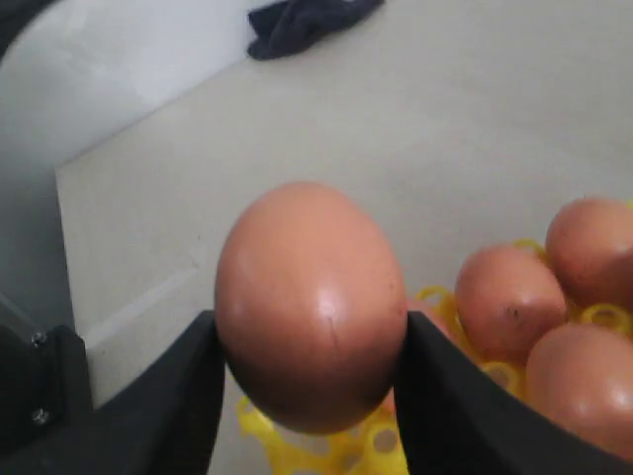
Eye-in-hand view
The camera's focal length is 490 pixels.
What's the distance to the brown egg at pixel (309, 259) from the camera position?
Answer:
0.10 m, roughly.
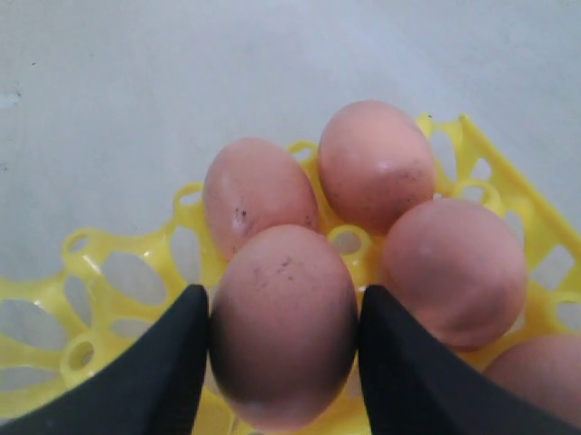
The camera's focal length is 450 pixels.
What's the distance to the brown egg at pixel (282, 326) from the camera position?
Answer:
0.10 m, roughly.
